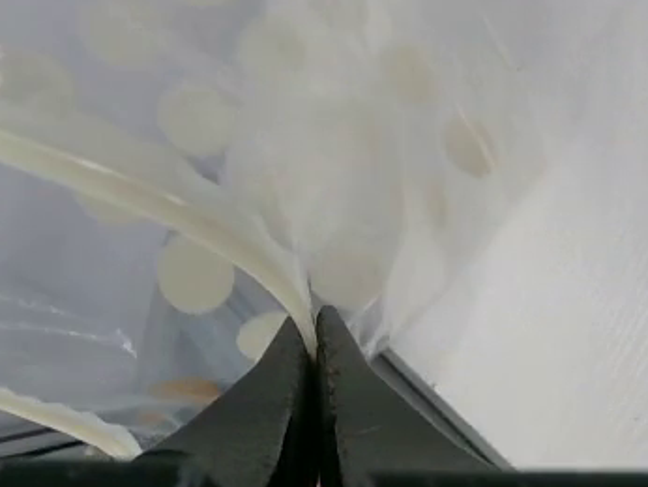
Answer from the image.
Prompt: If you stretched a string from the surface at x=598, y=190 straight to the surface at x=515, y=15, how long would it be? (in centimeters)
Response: Approx. 10.8 centimetres.

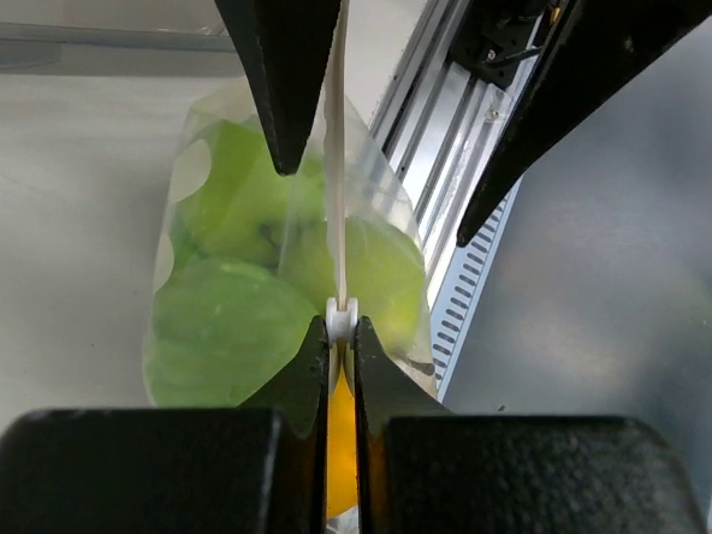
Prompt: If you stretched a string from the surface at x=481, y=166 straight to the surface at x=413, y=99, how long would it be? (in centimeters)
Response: Approx. 8.9 centimetres.

